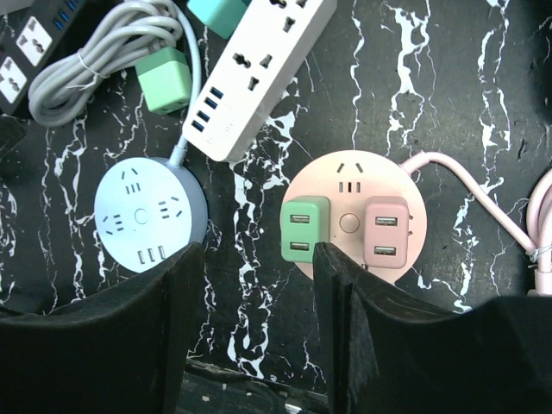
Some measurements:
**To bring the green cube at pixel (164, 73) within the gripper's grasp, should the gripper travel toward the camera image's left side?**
yes

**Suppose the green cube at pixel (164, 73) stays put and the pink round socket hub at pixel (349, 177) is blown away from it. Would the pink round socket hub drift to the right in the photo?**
yes

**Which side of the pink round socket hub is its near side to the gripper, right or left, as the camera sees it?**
left

